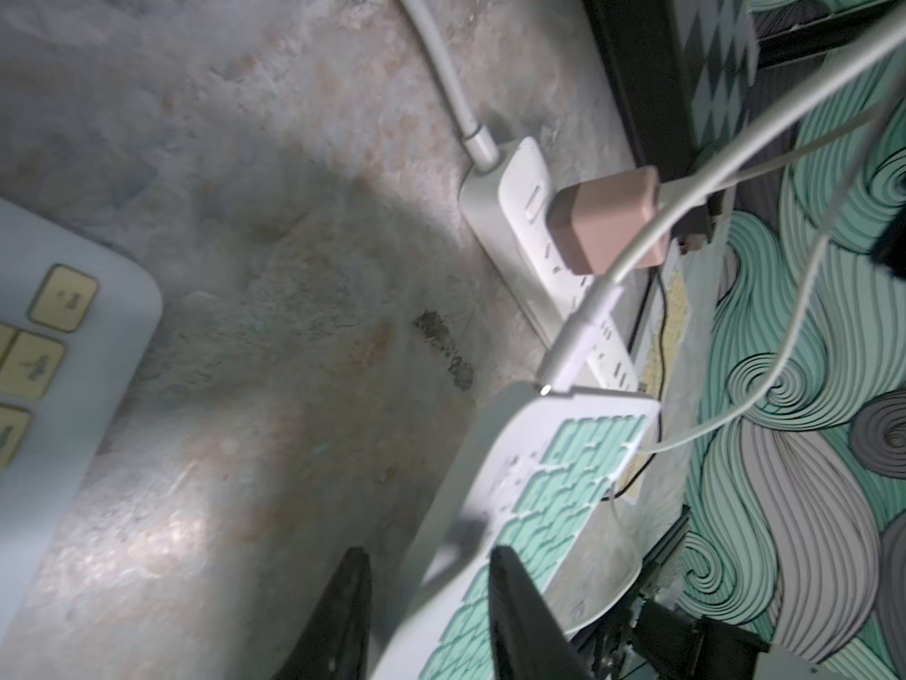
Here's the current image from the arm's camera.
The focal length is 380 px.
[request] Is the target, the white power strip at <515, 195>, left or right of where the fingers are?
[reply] right
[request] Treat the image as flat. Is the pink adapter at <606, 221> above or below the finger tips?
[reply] above
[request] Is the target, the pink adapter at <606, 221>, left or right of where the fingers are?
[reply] right
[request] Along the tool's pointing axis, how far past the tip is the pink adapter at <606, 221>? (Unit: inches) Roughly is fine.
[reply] 5 inches
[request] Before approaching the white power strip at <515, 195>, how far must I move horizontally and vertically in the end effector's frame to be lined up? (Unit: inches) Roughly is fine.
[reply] right by 2 inches, up by 3 inches
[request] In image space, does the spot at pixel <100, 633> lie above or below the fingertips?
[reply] below
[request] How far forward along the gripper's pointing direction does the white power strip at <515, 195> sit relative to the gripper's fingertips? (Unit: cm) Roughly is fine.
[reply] 13 centimeters
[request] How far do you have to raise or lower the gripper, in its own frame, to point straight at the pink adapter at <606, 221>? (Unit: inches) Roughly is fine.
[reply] up by 2 inches
